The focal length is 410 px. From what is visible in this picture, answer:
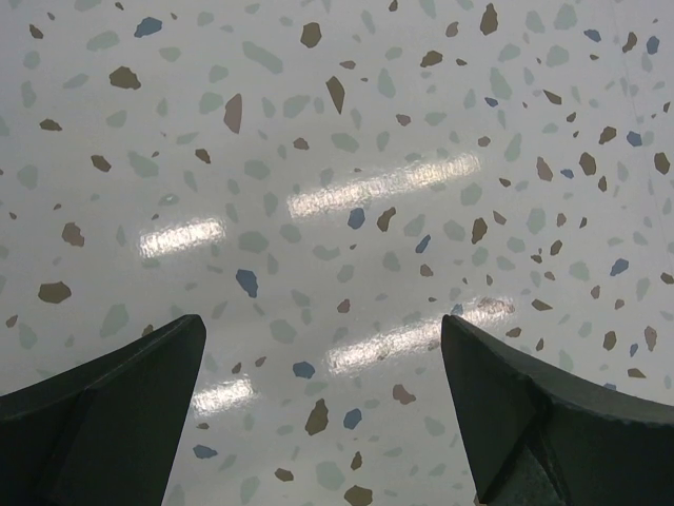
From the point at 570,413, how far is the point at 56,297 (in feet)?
0.980

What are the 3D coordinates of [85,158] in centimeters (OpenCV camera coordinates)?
(-17.0, -6.4, 26.7)

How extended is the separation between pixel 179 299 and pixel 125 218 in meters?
0.064

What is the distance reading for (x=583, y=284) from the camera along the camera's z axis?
0.330m

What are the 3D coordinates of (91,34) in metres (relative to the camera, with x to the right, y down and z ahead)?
(-0.167, -0.146, 0.267)

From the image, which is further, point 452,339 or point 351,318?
point 351,318

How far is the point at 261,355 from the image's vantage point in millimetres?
286

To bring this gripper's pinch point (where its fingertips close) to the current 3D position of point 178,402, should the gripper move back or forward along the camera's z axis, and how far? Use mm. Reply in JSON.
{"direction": "back", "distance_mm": 24}

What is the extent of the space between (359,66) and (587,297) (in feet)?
0.836

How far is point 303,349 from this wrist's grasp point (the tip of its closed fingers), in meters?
0.150

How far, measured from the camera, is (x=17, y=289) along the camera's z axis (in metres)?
0.260

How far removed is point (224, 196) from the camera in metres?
0.282

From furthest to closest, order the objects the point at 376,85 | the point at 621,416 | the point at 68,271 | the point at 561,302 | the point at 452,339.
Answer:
1. the point at 561,302
2. the point at 376,85
3. the point at 68,271
4. the point at 452,339
5. the point at 621,416

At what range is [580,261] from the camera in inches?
12.96

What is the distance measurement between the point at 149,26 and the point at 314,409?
0.940 feet

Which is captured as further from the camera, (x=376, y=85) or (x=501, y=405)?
(x=376, y=85)

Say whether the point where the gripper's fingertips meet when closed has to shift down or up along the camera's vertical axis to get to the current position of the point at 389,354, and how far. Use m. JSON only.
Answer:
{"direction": "down", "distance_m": 0.048}

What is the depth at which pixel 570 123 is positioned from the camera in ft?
1.075

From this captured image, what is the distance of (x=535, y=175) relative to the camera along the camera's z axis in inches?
12.69

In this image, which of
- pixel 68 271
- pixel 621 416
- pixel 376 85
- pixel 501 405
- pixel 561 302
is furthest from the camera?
pixel 561 302

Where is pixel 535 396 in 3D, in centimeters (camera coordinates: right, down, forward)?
(3.7, 2.7, 7.9)

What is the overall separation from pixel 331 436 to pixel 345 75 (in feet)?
0.857

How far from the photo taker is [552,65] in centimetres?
32.5

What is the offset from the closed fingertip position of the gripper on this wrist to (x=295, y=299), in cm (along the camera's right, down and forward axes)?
(-2.6, 0.6, 14.2)

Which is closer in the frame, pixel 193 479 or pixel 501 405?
pixel 501 405

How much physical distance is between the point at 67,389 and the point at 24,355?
0.237m

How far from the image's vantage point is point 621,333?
33.6 cm
